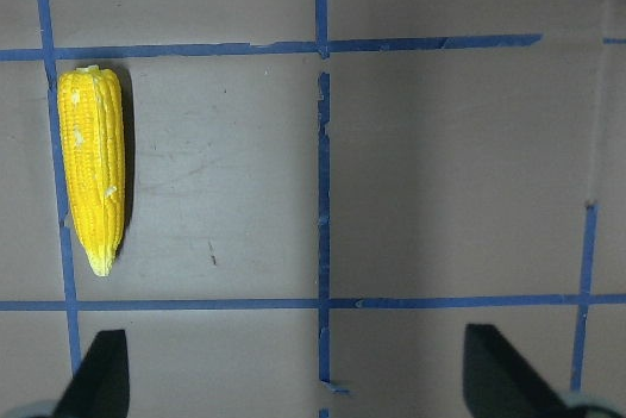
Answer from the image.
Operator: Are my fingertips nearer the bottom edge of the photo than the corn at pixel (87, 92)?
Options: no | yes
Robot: yes
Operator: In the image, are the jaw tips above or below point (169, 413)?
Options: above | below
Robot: above
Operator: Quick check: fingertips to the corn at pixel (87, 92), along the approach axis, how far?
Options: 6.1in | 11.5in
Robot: 11.5in
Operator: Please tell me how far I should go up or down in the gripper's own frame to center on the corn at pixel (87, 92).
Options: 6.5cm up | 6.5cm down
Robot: 6.5cm up
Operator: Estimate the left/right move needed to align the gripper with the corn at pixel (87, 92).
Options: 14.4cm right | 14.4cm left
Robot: 14.4cm left
